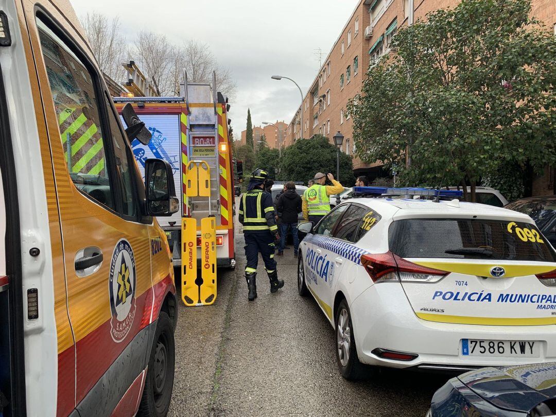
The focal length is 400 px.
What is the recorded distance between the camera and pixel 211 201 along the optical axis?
605 centimetres

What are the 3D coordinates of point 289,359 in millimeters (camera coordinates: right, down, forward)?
(104, 1413, 3795)

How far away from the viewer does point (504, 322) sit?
109 inches

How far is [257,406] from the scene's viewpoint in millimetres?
2980

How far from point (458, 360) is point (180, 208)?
4.34 meters

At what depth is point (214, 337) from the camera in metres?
4.34

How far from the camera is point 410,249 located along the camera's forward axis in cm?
298

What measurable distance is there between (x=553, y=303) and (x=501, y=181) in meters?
9.76

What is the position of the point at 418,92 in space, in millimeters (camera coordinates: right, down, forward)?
(2680, -2200, 7695)

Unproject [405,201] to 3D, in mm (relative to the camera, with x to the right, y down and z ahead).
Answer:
(1167, -63, 3689)

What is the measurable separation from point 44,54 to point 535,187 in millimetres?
12629

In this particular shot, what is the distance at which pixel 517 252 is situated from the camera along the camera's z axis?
2.99 meters

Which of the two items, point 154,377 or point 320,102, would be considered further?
point 320,102

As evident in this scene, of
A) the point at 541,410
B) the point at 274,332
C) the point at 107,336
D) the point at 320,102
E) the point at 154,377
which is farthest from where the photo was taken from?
the point at 320,102

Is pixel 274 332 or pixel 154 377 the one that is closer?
pixel 154 377

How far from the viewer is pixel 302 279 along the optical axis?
580 centimetres

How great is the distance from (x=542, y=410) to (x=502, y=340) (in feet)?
4.68

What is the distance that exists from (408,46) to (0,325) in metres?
8.95

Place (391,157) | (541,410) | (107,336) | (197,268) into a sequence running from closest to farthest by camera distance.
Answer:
1. (541,410)
2. (107,336)
3. (197,268)
4. (391,157)

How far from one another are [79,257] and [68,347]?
1.07 feet

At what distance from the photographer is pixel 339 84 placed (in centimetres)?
3161

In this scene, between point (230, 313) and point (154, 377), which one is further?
point (230, 313)

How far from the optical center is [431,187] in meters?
8.33
